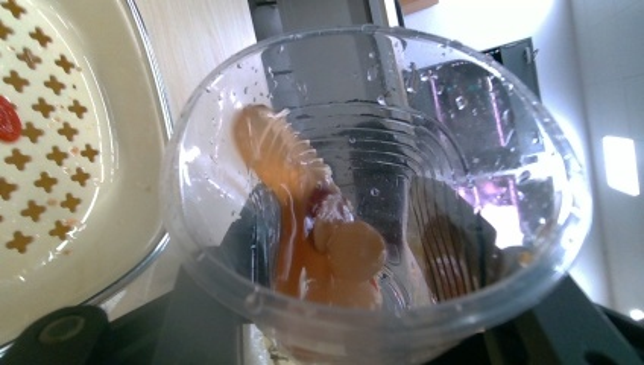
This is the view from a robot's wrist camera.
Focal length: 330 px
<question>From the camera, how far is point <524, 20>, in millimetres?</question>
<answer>Estimated at 2726 millimetres.</answer>
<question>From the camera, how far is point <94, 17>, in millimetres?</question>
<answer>Estimated at 139 millimetres.</answer>
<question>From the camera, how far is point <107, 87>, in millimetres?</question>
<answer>Estimated at 146 millimetres.</answer>
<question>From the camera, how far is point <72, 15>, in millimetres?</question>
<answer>Estimated at 138 millimetres.</answer>
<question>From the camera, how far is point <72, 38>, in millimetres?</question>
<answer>Estimated at 139 millimetres.</answer>
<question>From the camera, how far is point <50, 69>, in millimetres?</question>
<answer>Estimated at 131 millimetres.</answer>
